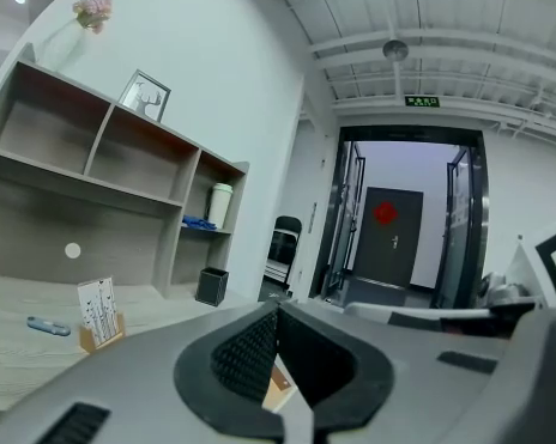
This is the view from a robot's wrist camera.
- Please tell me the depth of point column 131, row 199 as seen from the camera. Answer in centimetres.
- About 49.6 centimetres.
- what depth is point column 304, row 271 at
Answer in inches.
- About 79.6 inches.
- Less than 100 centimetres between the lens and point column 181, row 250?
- Yes.
